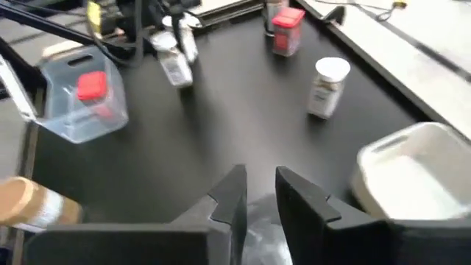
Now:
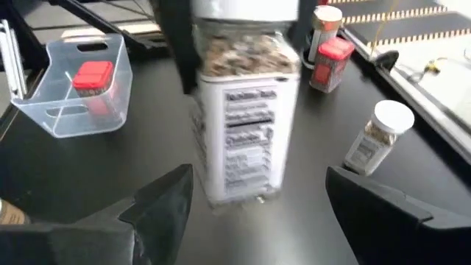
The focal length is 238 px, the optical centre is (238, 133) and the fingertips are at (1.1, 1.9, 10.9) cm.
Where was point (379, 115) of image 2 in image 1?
[321, 71]
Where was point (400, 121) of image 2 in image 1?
[338, 71]
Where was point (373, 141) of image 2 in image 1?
[323, 91]
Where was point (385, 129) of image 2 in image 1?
[329, 80]
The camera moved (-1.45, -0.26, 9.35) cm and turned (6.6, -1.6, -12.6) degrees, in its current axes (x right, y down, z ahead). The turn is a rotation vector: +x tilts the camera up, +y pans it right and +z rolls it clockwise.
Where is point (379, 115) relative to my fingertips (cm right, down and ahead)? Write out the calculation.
Match in image 1: (321, 71)
Lens distortion: small
Corrected for the turn = (321, 71) rotated by (-6.6, 1.6, 12.6) degrees = (335, 119)
Parallax in x = 335 - 379 = -44 px
Pixels from centre = 335 - 238 = 97 px
Depth = (focal length × move right - pixels from centre × move ahead) / parallax = (238 × (-1.45) - 97 × 9.35) / (-44) = (-345.1 - 906.95) / (-44) = -1252.05 / (-44) = 28.5 cm
Right of the camera ≈ 17.1 cm
Down from the camera ≈ -2.2 cm
Offset = (right, down, depth) - fingertips = (17.1, -2.2, 28.5) - (1.1, 1.9, 10.9) = (16.0, -4.1, 17.6) cm
Between the fingers? no
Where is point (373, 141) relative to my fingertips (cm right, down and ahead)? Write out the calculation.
Match in image 1: (323, 91)
Lens distortion: small
Corrected for the turn = (323, 91) rotated by (-6.6, 1.6, 12.6) degrees = (334, 139)
Parallax in x = 334 - 373 = -39 px
Pixels from centre = 334 - 238 = 96 px
Depth = (focal length × move right - pixels from centre × move ahead) / parallax = (238 × (-1.45) - 96 × 9.35) / (-39) = (-345.1 - 897.6) / (-39) = -1242.7 / (-39) = 31.9 cm
Right of the camera ≈ 18.4 cm
Down from the camera ≈ 1.2 cm
Offset = (right, down, depth) - fingertips = (18.4, 1.2, 31.9) - (1.1, 1.9, 10.9) = (17.3, -0.7, 21.0) cm
Between the fingers? no
